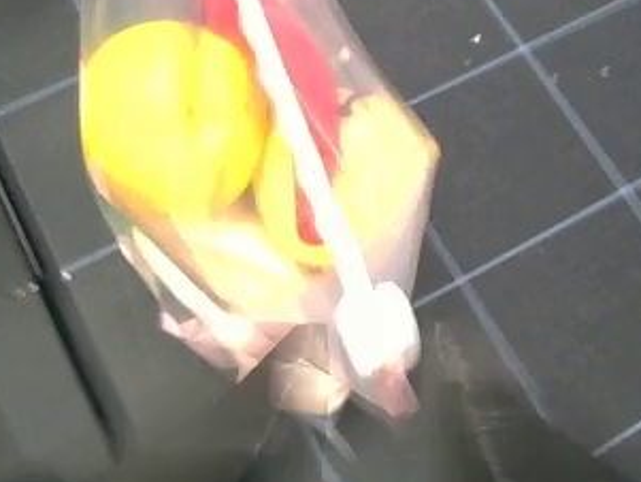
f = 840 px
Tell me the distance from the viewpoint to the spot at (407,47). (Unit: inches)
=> 19.0 inches, roughly.
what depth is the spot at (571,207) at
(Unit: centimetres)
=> 44.6 centimetres or so.
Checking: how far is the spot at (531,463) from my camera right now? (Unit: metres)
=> Approximately 0.082 metres.
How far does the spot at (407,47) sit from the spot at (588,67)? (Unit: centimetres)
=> I'd say 10.7 centimetres.
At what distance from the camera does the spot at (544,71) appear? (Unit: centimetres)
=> Close to 47.6 centimetres.
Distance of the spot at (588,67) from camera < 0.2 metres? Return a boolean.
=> false
